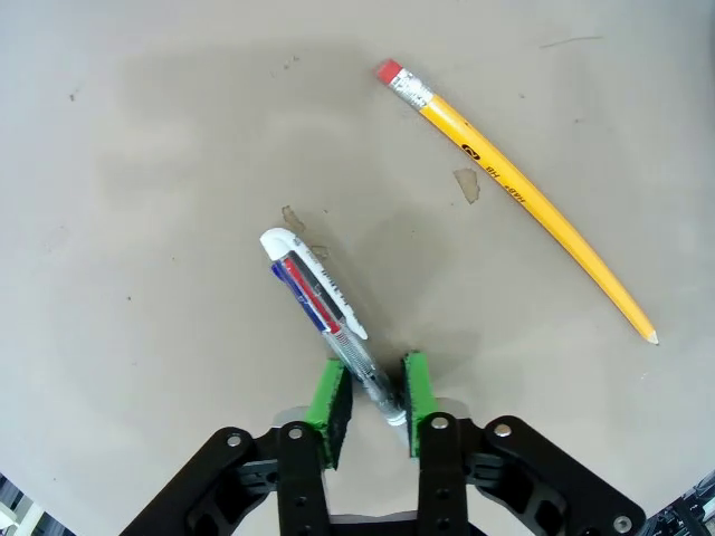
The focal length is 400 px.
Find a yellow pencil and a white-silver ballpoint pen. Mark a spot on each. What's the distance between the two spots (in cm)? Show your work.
Yellow pencil: at (520, 195), depth ≈ 12.3 cm
White-silver ballpoint pen: at (324, 302), depth ≈ 13.4 cm
Difference in the image plane ≈ 7.3 cm
Depth difference = 13.4 - 12.3 = 1.1 cm
Straight-line distance = sqrt(difference in the image plane^2 + depth difference^2) = sqrt(7.3^2 + 1.1^2) = 7.4 cm
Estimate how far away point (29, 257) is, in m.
0.12
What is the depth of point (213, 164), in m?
0.12
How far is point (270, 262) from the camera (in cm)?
13.3
